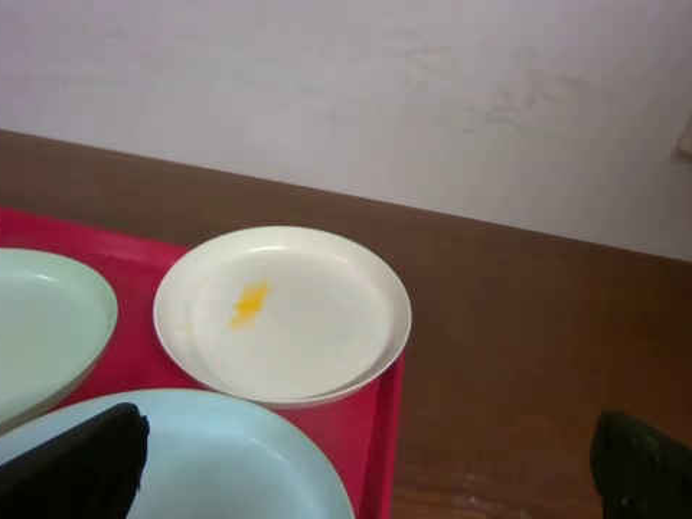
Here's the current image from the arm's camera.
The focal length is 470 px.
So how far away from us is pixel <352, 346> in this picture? Approx. 0.349 m
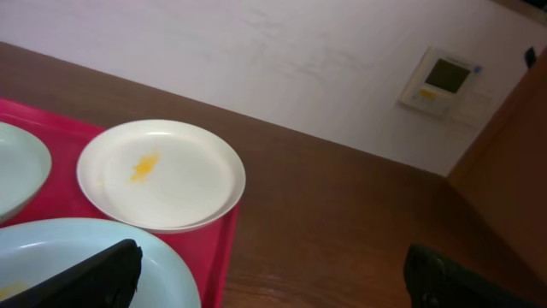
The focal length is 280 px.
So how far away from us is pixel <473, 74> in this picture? Approx. 0.583 m
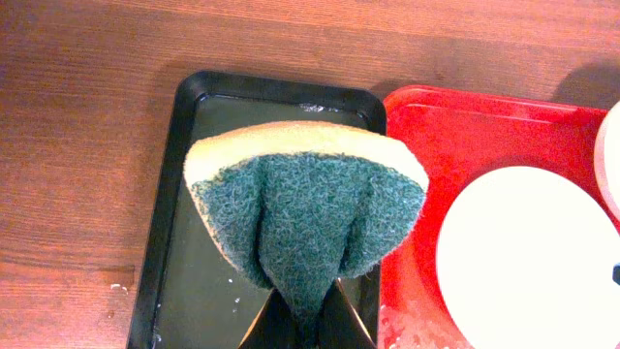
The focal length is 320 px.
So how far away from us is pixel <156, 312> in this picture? Approx. 0.262 m
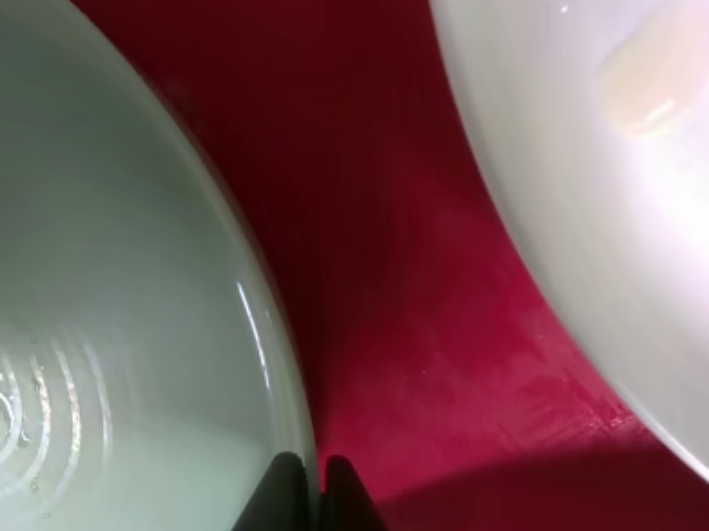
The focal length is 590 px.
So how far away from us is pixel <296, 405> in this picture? Approx. 0.104 m
